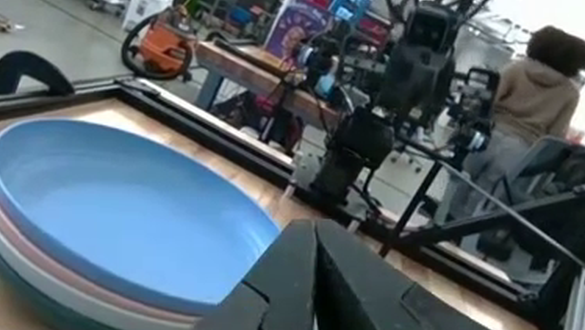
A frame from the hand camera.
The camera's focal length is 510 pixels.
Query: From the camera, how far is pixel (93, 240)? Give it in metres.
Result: About 0.302 m.
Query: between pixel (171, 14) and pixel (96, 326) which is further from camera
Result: Pixel (171, 14).
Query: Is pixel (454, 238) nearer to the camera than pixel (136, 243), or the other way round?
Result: Going with pixel (136, 243).
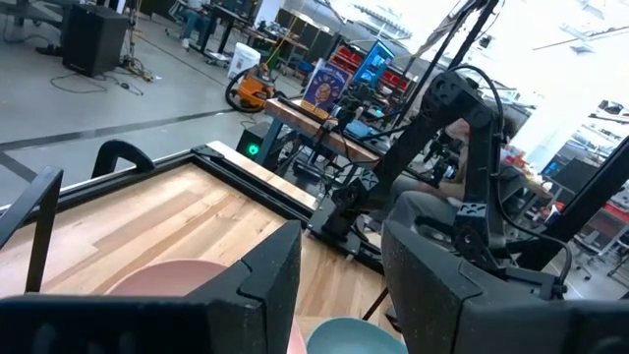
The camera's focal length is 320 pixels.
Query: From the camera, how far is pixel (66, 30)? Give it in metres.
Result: About 2.917 m.
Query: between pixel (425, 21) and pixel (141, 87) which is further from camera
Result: Pixel (425, 21).
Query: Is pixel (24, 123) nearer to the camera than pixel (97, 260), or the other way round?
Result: Going with pixel (97, 260).
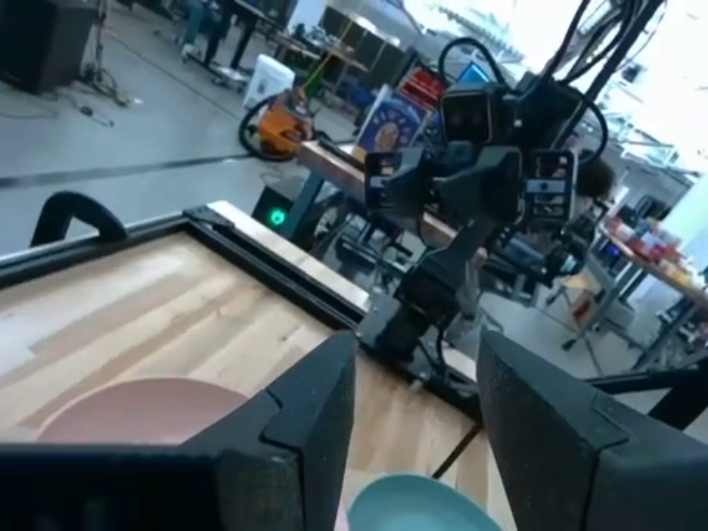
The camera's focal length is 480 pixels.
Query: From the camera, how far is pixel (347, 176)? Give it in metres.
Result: About 1.724 m.
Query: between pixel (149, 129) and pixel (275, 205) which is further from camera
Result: Pixel (149, 129).
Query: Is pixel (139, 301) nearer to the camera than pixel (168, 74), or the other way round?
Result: Going with pixel (139, 301).
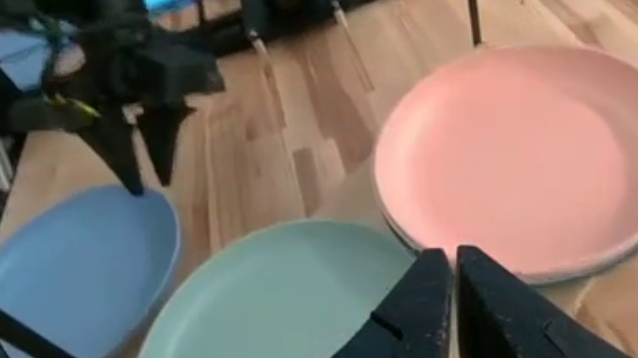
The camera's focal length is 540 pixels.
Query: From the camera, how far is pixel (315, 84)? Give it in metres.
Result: About 0.604 m.
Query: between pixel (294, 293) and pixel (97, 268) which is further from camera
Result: Pixel (97, 268).
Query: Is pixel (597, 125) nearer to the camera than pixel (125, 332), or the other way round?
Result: Going with pixel (597, 125).
